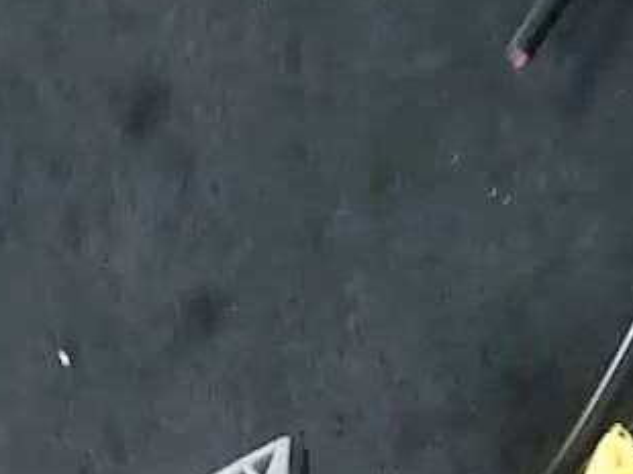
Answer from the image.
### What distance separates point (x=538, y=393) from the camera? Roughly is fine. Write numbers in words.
fifteen centimetres

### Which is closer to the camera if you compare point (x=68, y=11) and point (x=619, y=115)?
point (x=619, y=115)

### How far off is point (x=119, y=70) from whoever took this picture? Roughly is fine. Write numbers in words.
nineteen centimetres

